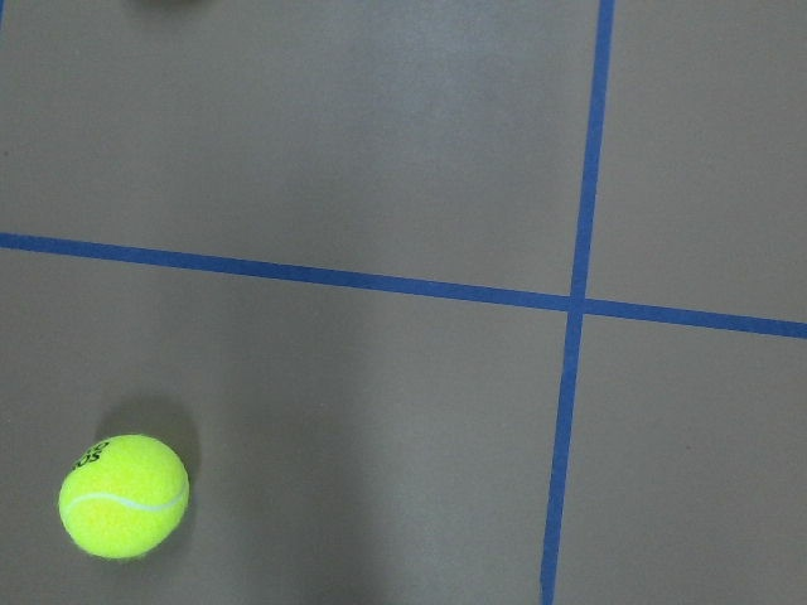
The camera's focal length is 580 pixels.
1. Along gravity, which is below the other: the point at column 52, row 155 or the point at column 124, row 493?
the point at column 52, row 155
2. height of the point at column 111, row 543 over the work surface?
63mm
